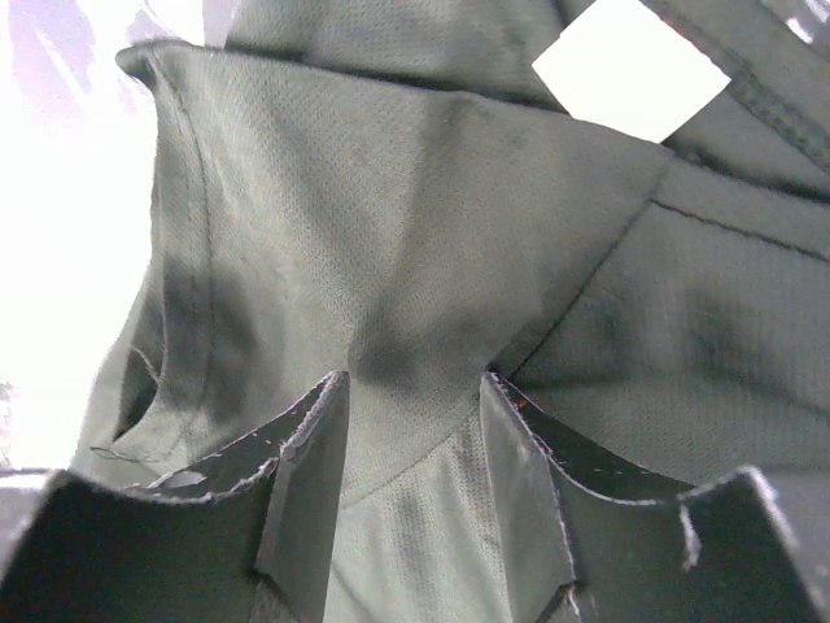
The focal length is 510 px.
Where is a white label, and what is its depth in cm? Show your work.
Location: (620, 70)
Endpoints: (573, 23), (680, 125)
Size in pixels = √((680 − 573)² + (125 − 23)²) = 148 px
Real size ≈ 3.3 cm
Depth = focal length × real size / size in pixels = 510 × 3.3 / 148 = 11.4 cm
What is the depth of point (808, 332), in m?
0.11
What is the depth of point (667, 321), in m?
0.12
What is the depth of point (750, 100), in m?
0.10
